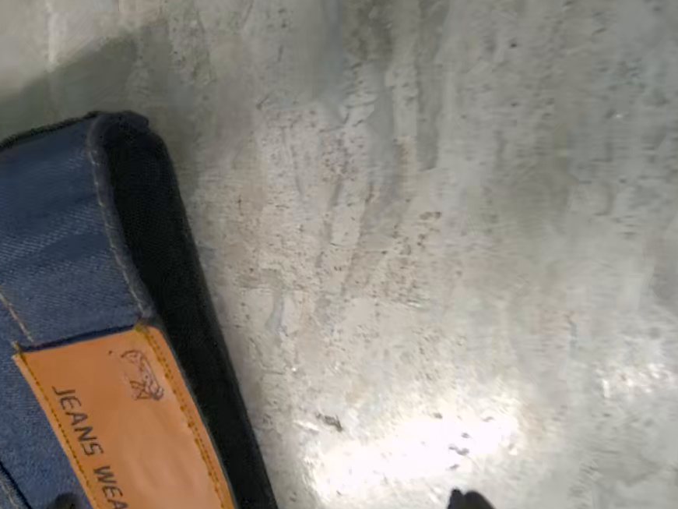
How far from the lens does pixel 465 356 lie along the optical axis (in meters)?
0.159

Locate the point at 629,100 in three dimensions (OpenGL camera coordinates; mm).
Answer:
(68, 35, -139)

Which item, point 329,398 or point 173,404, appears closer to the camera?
point 173,404

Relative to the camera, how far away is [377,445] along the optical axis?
0.558 ft

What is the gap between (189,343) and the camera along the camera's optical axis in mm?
157

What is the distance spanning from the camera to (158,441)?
147mm

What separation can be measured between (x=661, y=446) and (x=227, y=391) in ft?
0.393

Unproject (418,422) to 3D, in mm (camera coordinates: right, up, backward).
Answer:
(22, -47, -166)

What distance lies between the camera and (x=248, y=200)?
15.7 centimetres

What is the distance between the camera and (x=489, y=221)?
14.9cm

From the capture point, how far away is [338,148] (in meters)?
0.150

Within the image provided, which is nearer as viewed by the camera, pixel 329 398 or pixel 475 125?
pixel 475 125

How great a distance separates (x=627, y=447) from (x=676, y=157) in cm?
7.3

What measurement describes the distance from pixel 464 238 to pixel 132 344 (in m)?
0.094

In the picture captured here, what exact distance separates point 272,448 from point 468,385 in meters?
0.066

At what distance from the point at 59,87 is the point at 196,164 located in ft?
0.174

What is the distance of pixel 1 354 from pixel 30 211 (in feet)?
0.154

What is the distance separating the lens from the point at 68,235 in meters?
0.128

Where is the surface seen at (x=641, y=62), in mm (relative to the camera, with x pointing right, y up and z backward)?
(70, 43, -137)

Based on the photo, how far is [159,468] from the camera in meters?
0.151

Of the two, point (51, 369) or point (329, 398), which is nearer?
point (51, 369)
